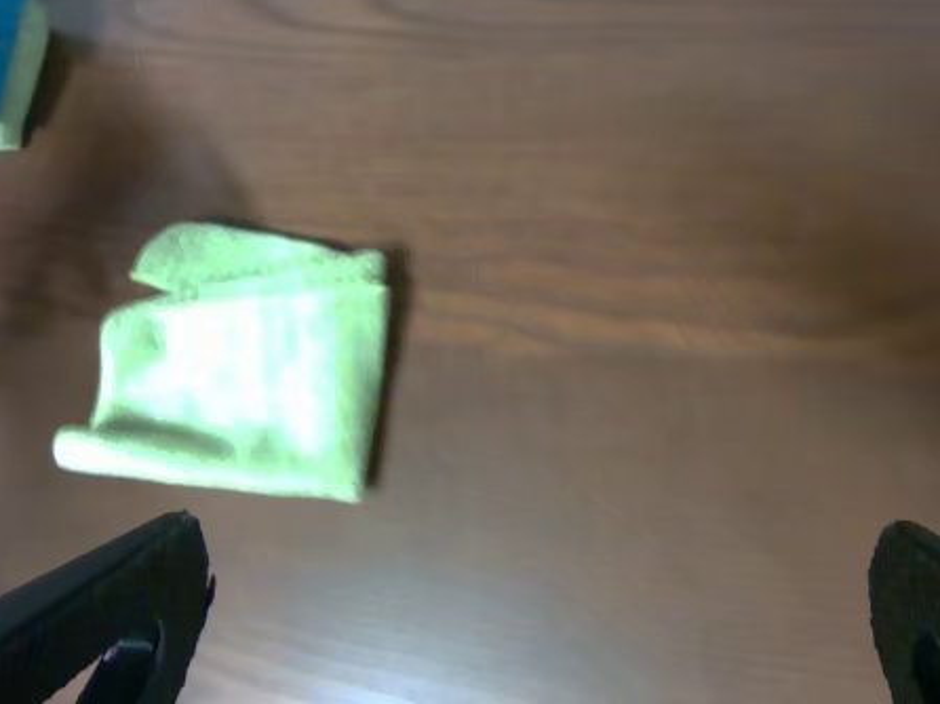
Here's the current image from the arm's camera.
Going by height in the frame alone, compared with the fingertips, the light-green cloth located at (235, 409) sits higher.
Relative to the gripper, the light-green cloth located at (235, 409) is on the left.
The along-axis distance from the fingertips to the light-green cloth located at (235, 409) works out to 23.2 centimeters.
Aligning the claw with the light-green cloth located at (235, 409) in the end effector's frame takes 15.6 centimeters to the left and 11.9 centimeters down.
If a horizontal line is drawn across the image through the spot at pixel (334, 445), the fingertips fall below it.
